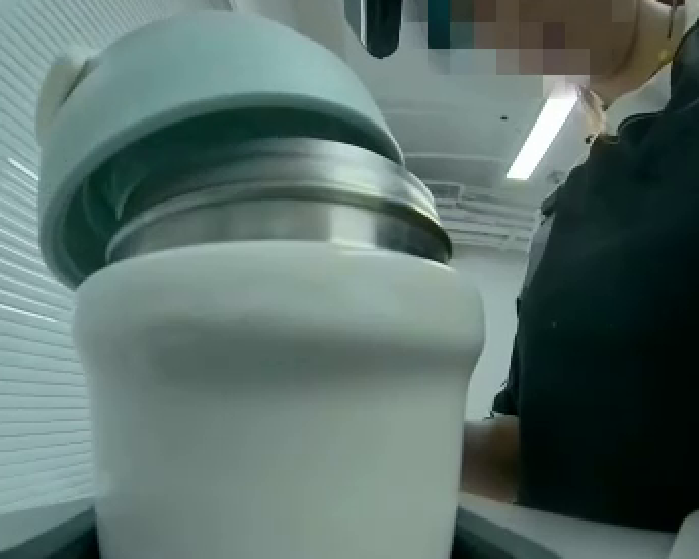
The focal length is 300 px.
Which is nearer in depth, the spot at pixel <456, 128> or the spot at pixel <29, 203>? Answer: the spot at pixel <29, 203>
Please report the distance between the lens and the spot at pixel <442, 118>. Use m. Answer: That's 2.83 m.
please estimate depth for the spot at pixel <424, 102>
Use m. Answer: Maybe 2.69 m.
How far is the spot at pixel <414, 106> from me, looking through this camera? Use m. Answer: About 2.73 m.
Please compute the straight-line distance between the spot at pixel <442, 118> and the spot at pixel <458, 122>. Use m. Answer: About 0.16 m apart.
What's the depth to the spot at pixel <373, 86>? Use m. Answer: I'd estimate 2.53 m.
